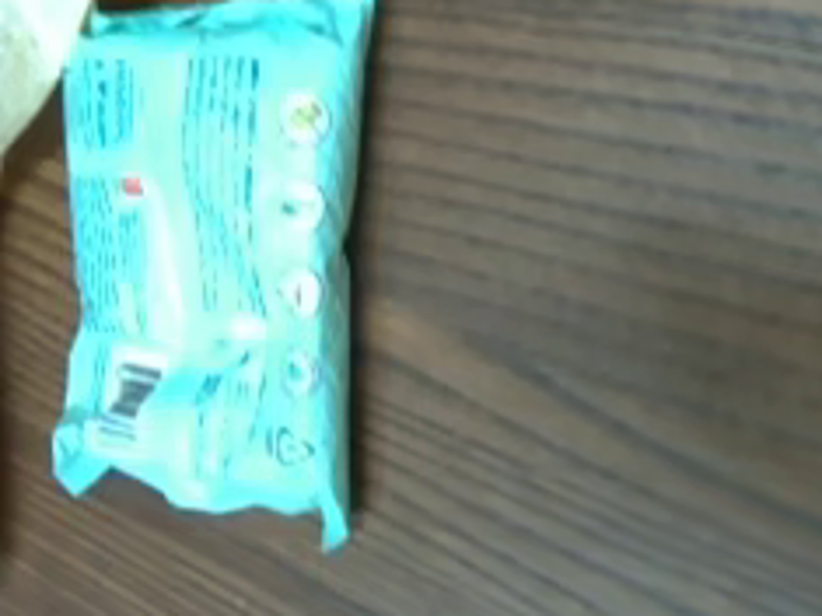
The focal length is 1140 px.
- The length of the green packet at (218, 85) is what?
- 12.2cm
